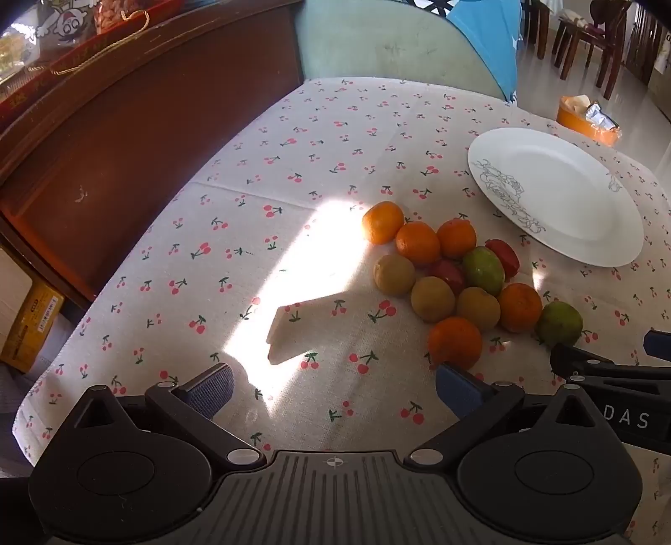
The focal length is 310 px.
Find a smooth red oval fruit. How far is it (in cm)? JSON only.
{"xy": [502, 248], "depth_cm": 19.8}
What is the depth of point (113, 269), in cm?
25.5
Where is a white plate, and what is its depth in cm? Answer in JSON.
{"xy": [553, 190], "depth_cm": 24.5}
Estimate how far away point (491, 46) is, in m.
0.276
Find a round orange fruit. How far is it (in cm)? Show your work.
Position in the image: (381, 224)
Edges: (369, 241), (395, 203)
Span in pixels = √((395 - 369)² + (241 - 203)²) = 46 px
Actual span ≈ 3.3 cm
Depth = focal length × actual span / span in pixels = 310 × 3.3 / 46 = 22.2 cm
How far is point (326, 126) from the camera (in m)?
0.325
